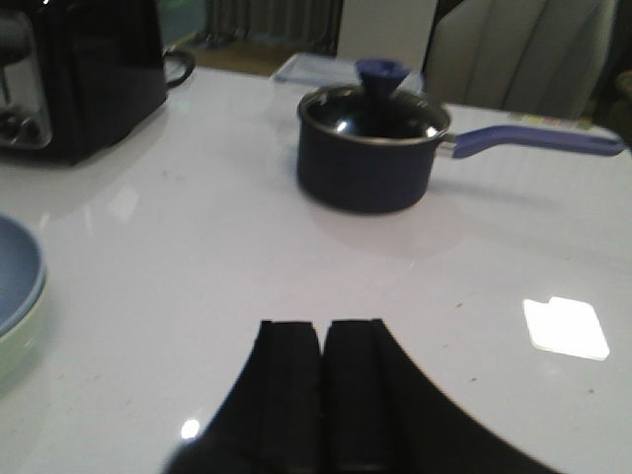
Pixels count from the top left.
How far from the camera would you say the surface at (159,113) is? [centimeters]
Its depth is about 73.8cm.

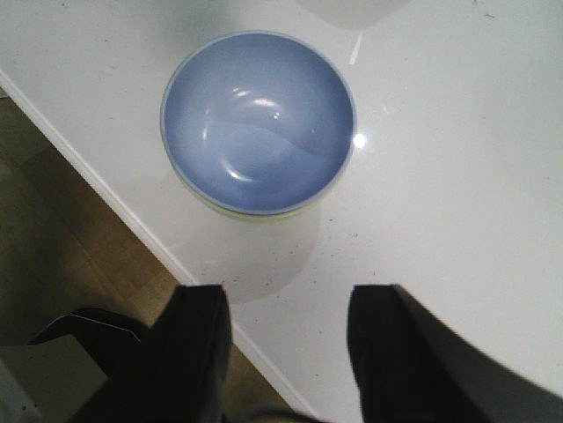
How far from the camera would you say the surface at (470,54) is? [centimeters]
Its depth is about 42.5cm.

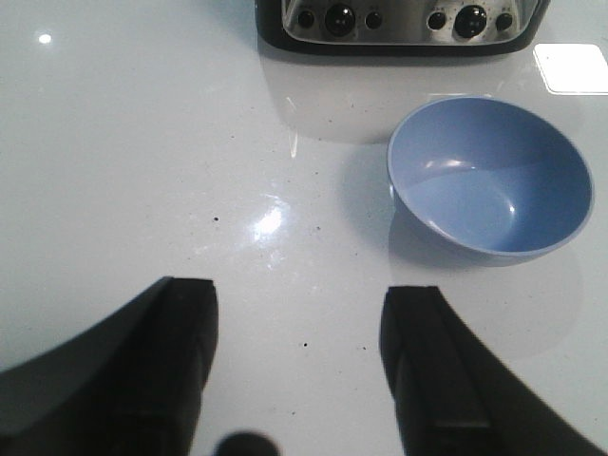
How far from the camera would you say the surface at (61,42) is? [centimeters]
Its depth is about 46.2cm.

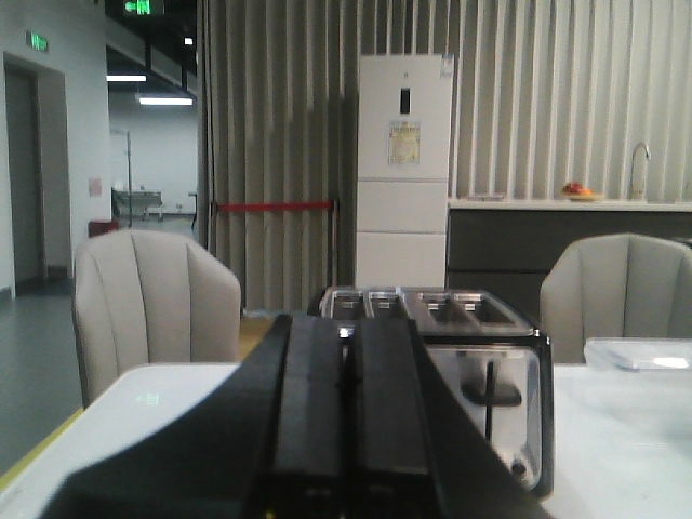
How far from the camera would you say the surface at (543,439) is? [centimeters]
Its depth is about 52.2cm.

